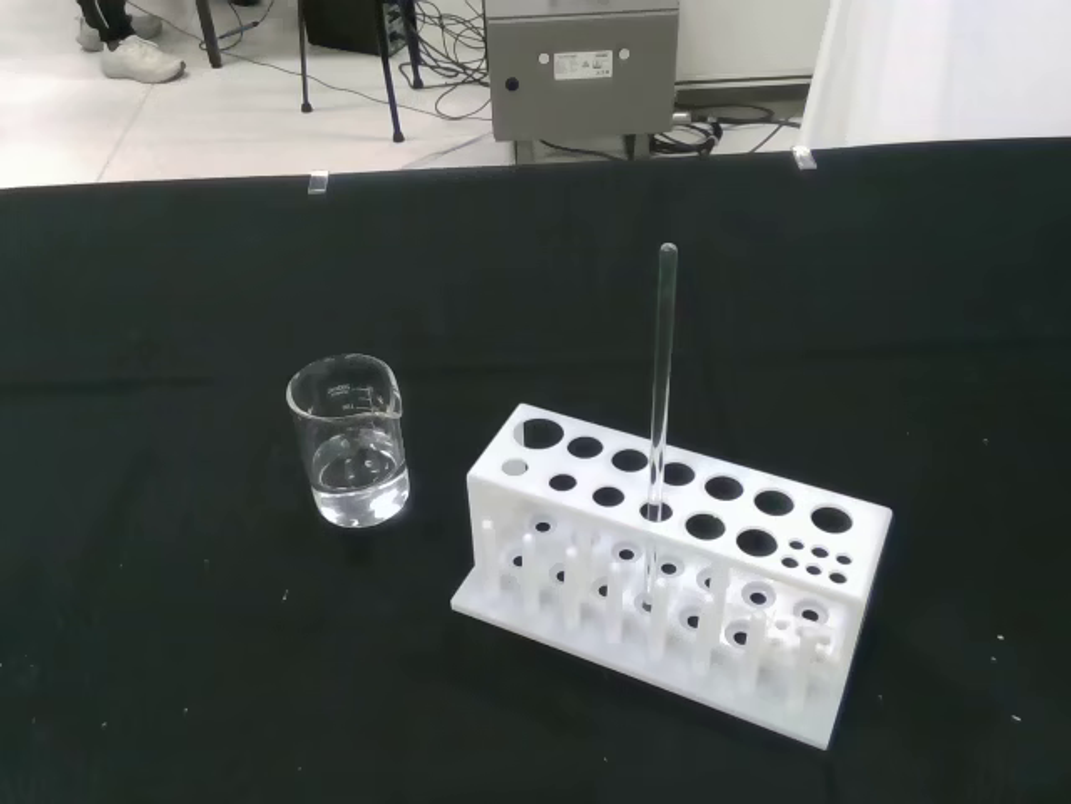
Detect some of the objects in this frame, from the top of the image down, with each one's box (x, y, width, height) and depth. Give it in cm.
gray metal box: [485, 0, 194, 141]; 237.0 cm
white shoe: [77, 15, 85, 37]; 319.1 cm
white shoe: [102, 35, 84, 49]; 305.0 cm
glass stirring rod: [644, 245, 34, 356]; 47.0 cm
glass beaker: [286, 355, 124, 173]; 68.8 cm
white test tube rack: [452, 405, 440, 344]; 56.5 cm

